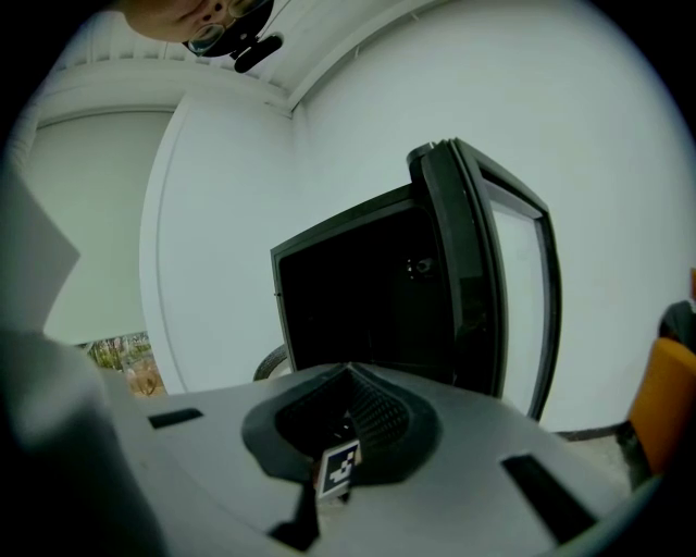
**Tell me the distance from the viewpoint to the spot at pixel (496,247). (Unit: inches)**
Around 3.8 in

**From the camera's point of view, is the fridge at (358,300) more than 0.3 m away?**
Yep

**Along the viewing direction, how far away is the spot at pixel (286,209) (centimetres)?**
Around 105.7 cm

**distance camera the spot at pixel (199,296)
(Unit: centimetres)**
Around 64.4 cm

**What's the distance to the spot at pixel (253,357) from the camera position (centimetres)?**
Around 78.5 cm

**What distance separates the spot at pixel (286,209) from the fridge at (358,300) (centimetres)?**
Around 90.6 cm

